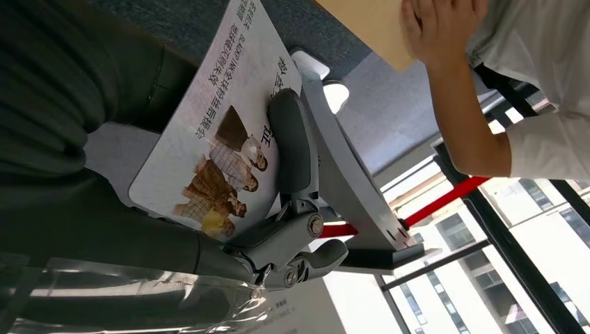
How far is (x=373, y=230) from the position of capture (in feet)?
3.50

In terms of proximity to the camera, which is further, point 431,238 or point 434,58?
point 431,238

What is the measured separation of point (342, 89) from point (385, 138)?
3.760 ft

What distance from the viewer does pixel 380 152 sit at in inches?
120.05

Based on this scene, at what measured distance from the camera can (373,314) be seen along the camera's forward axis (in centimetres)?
316.8

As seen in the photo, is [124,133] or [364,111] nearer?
[124,133]

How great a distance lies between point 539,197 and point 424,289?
4.852ft

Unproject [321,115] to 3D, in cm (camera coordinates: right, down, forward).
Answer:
(12.5, -25.7, 138.2)

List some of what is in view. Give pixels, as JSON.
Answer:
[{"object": "card", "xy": [208, 139]}]

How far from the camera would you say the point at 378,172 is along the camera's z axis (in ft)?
11.86

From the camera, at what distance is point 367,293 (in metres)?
3.33

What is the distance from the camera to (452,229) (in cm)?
321.8

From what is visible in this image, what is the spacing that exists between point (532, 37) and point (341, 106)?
1329 mm

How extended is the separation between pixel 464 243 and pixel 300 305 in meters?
1.83

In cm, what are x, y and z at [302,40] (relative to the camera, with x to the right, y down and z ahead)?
(3.7, -58.5, 133.9)

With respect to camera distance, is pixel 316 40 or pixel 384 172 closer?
pixel 316 40

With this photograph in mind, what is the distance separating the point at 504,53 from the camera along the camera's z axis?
0.74 m

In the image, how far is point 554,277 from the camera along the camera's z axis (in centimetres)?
267.1
